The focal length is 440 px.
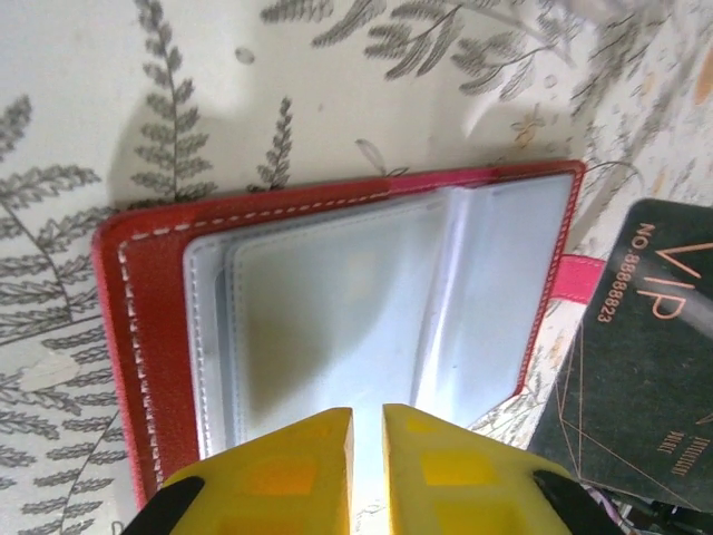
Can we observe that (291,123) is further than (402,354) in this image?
No

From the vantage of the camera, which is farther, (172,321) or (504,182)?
(504,182)

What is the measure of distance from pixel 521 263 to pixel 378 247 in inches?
2.80

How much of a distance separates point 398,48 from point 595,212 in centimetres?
15.4

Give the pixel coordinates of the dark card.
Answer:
(630, 336)

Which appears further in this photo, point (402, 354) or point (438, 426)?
point (402, 354)

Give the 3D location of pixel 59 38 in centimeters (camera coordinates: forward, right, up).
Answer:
(5.2, -3.6, 2.8)

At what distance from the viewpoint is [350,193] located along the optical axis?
0.292 feet

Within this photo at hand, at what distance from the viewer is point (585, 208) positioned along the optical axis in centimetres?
19.1

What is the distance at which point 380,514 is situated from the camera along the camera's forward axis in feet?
0.55

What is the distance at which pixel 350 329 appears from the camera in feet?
0.32

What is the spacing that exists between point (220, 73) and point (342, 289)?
0.05 m

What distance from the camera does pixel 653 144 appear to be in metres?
0.22

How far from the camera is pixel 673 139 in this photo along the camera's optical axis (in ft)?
0.80

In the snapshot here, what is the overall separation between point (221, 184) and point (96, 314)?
0.093 feet

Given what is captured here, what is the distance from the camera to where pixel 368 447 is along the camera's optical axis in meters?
0.12

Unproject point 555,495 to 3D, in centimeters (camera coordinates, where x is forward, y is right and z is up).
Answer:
(5.7, 2.6, -3.0)

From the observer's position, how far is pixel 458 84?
103mm
